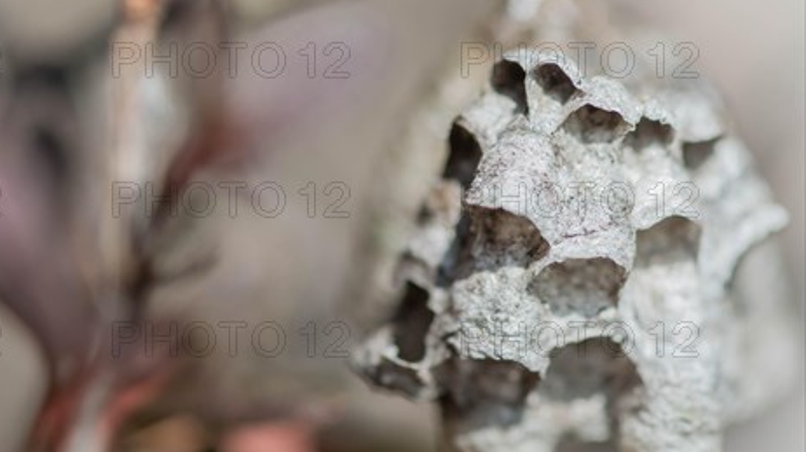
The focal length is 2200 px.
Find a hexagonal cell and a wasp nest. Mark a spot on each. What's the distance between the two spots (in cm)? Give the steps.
Hexagonal cell: pixel (580, 285), depth ~ 11.7 cm
Wasp nest: pixel (587, 264), depth ~ 11.7 cm
Difference across the image ~ 0.1 cm
Depth difference = 11.7 - 11.7 = 0.0 cm
Total distance = sqrt(difference across the image**2 + depth difference**2) = sqrt(0.1**2 + 0.0**2) = 0.1 cm
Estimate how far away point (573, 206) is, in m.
0.115
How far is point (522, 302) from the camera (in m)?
0.117
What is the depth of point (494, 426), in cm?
12.3
